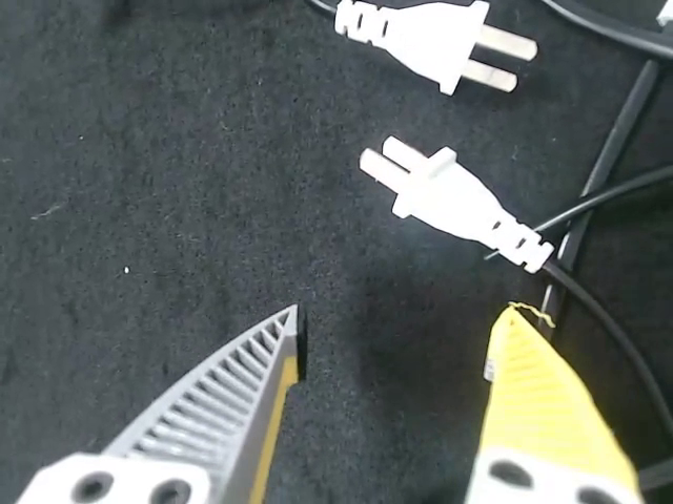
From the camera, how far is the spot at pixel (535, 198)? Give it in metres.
I'd estimate 0.132 metres.
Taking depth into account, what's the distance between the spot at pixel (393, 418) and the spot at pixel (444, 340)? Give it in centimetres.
I'd say 2.7 centimetres.
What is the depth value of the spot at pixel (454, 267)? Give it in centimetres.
I'd estimate 13.6 centimetres.
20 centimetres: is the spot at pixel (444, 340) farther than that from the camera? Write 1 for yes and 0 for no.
0
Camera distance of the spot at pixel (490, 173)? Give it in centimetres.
Roughly 13.7 centimetres from the viewpoint.
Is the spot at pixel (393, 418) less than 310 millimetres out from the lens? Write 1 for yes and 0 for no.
1
